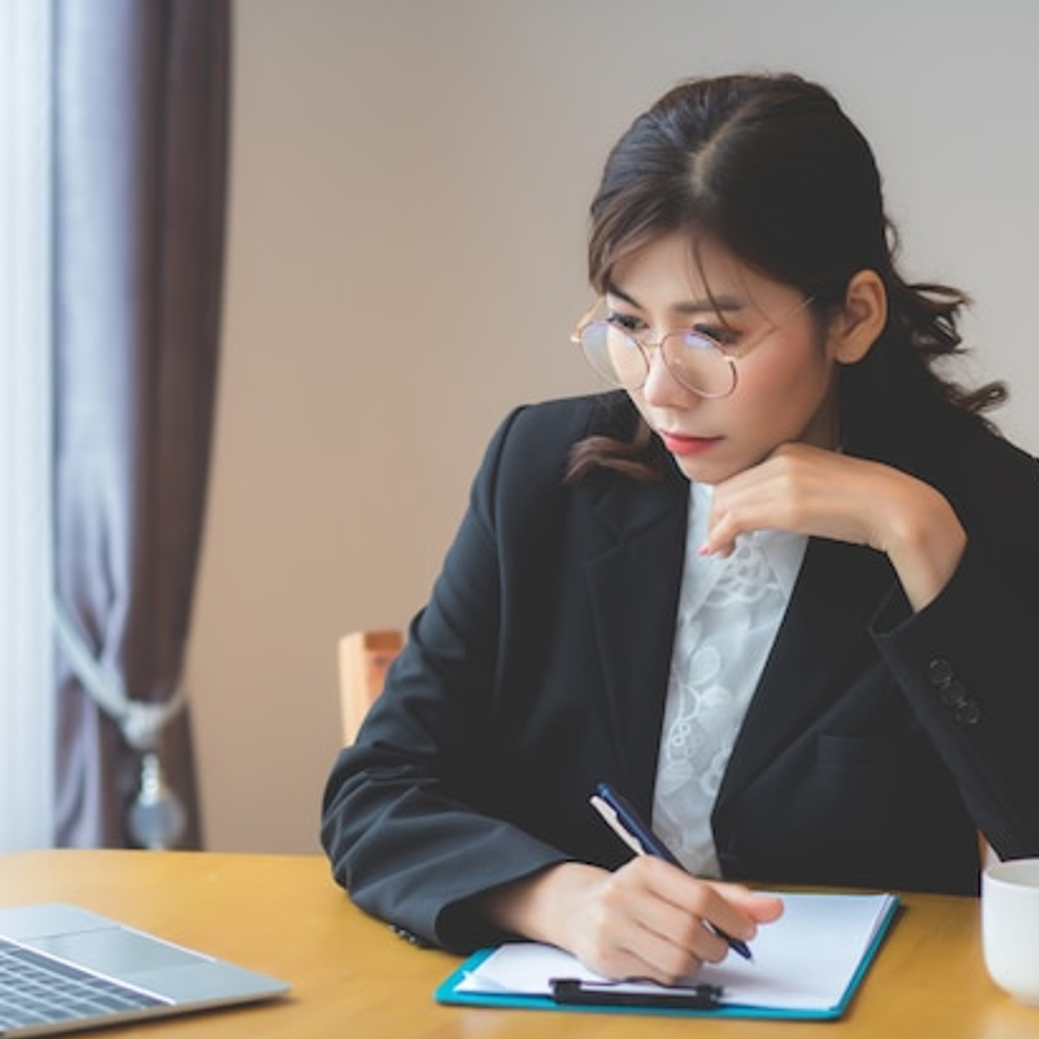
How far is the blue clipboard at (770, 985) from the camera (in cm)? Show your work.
Edges: (466, 959), (876, 956)
Physical size ≈ 24.6 cm
Size in the image = √((876 - 466)² + (959 - 956)²) = 410 px
Focal length ≈ 1970 px
Depth = focal length × physical size / size in the image = 1970 × 24.6 / 410 = 118.2 cm
